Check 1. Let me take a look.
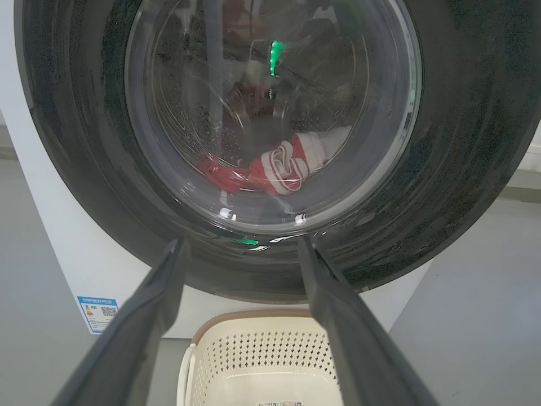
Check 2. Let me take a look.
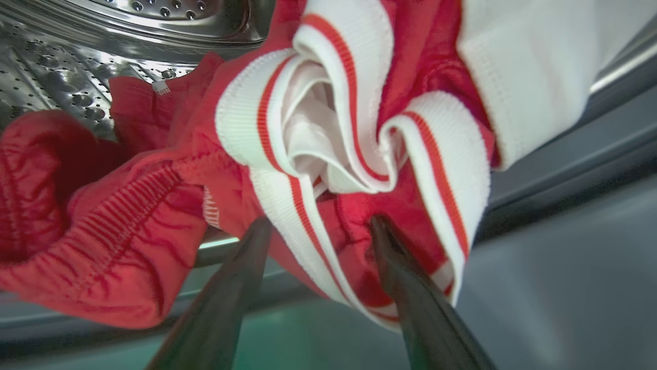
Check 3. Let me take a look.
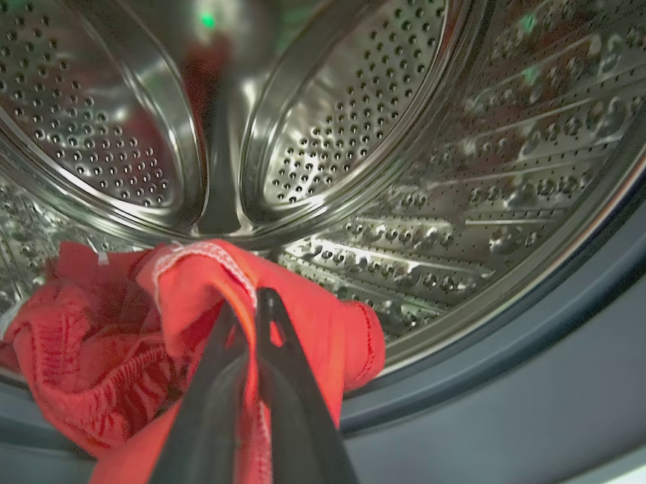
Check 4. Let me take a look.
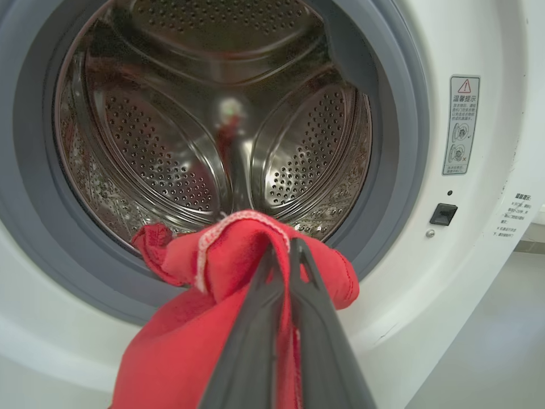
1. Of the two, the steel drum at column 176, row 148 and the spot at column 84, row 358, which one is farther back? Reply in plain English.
Checking the steel drum at column 176, row 148 against the spot at column 84, row 358, the farther from the camera turns out to be the steel drum at column 176, row 148.
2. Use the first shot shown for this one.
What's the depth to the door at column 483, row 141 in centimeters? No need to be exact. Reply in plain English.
In camera coordinates, the door at column 483, row 141 has a depth of 28 cm.
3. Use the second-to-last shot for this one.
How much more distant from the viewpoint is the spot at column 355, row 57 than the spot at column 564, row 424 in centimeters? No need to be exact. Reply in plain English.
The spot at column 355, row 57 is farther from the camera than the spot at column 564, row 424 by 19 cm.
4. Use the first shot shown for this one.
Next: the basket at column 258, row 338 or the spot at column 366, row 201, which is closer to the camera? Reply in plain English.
For the basket at column 258, row 338 versus the spot at column 366, row 201, closer to the camera is the spot at column 366, row 201.
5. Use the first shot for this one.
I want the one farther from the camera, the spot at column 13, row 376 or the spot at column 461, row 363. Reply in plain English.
Of the spot at column 13, row 376 and the spot at column 461, row 363, the one sitting further away is the spot at column 461, row 363.
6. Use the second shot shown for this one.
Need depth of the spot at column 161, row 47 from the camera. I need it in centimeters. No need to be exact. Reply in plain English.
Seen from the camera, the spot at column 161, row 47 lies at a depth of 26 cm.
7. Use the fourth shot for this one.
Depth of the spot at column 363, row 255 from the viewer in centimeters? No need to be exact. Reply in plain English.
The z-distance from the camera to the spot at column 363, row 255 is 26 cm.
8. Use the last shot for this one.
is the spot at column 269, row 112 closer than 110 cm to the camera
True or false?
True
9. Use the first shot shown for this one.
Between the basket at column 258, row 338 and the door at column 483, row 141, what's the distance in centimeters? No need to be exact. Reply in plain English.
The distance from the basket at column 258, row 338 to the door at column 483, row 141 is 42 cm.
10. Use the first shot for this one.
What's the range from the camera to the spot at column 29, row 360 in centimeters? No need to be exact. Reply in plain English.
The z-distance from the camera to the spot at column 29, row 360 is 45 cm.
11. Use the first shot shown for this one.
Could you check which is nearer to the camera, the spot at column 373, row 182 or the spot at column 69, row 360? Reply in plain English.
For the spot at column 373, row 182 versus the spot at column 69, row 360, closer to the camera is the spot at column 373, row 182.
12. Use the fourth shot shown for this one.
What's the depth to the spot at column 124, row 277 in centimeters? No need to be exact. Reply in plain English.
From the lens, the spot at column 124, row 277 is about 27 cm away.
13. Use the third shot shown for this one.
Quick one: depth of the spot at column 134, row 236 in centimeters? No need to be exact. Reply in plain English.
The range from the camera to the spot at column 134, row 236 is 38 cm.
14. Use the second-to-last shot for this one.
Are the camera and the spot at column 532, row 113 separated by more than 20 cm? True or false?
True
